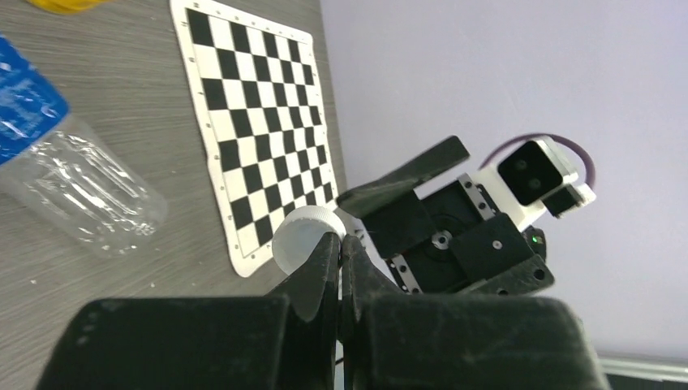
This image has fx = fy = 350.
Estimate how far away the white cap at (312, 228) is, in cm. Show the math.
Real size ≈ 3.3 cm
Edge pixels: (272, 254), (334, 214)
Size in pixels = √((334 − 272)² + (254 − 214)²) = 74 px
Distance = focal length × real size / size in pixels = 350 × 3.3 / 74 = 15.6 cm
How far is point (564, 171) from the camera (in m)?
0.253
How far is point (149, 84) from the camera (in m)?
0.339
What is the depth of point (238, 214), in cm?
44.3
